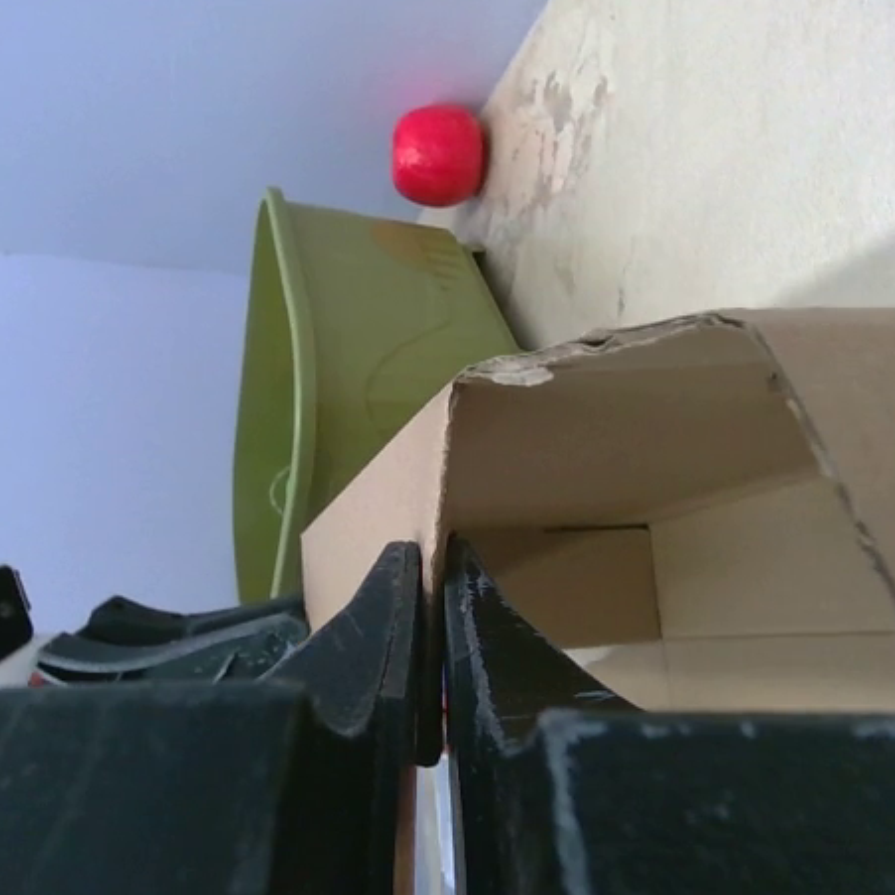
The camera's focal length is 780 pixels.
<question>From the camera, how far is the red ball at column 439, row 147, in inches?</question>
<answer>Its depth is about 22.7 in.</answer>
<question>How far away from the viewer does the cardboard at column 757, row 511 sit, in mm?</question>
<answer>About 312 mm.</answer>
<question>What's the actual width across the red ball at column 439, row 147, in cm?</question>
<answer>About 6.9 cm.</answer>
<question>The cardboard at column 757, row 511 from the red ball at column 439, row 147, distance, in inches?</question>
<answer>Approximately 15.3 in.</answer>
